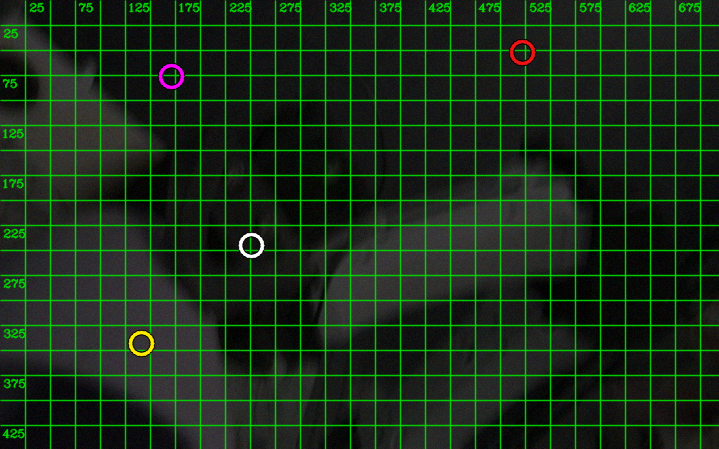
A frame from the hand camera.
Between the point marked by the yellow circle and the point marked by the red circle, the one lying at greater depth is the point marked by the red circle.
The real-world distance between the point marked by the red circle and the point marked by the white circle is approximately 57.1 centimetres.
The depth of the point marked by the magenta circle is 68.3 centimetres.
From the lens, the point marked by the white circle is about 16.5 centimetres away.
